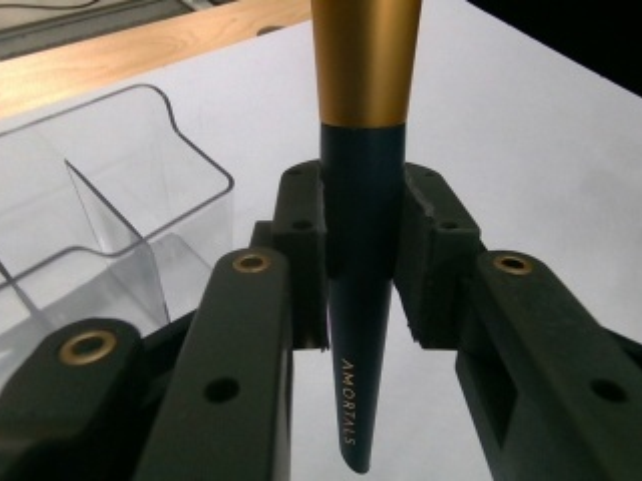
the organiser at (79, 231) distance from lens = 0.206 m
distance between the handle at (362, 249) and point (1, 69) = 0.402 m
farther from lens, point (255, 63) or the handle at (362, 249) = Point (255, 63)
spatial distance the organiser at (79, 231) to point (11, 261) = 0.030 m
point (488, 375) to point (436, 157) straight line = 0.296 m
